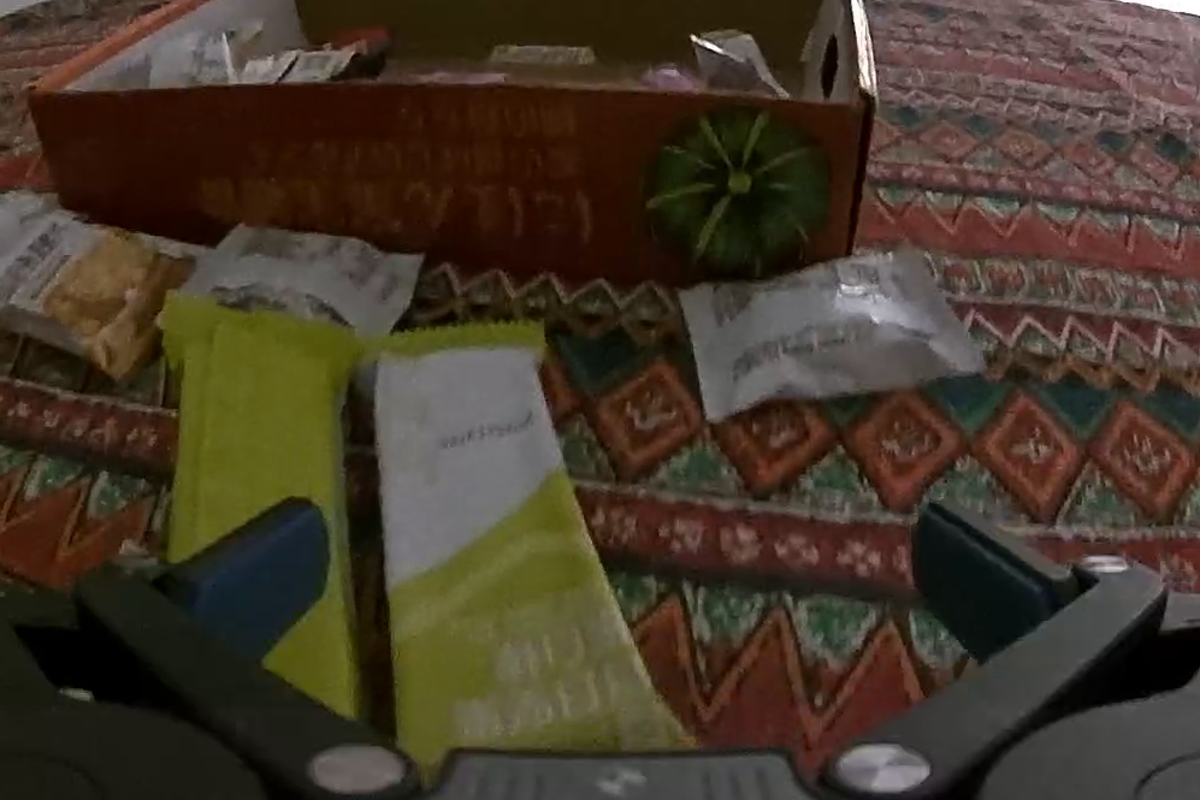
### If the white snack packet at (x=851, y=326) were picked up and set down at the cardboard box at (x=537, y=173), which way would it have moved across the image: left or right?
left

### To get the cardboard box at (x=537, y=173) onto the white snack packet, is the required image direction down or up?
down

